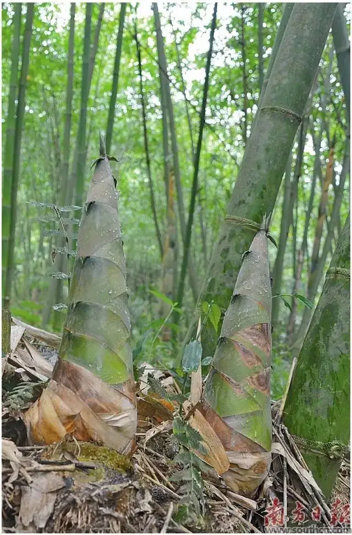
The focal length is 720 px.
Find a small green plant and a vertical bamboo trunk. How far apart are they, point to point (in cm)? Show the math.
Small green plant: at (188, 472), depth ≈ 82.9 cm
Vertical bamboo trunk: at (268, 149), depth ≈ 112.0 cm
Difference in the image plane ≈ 44.1 cm
Depth difference = 112.0 − 82.9 = 29.1 cm
Straight-line distance = √(difference in the image plane² + depth difference²) = √(44.1² + 29.1²) = 52.8 cm
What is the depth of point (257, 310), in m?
0.925
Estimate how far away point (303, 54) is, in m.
1.122
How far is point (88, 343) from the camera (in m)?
0.836
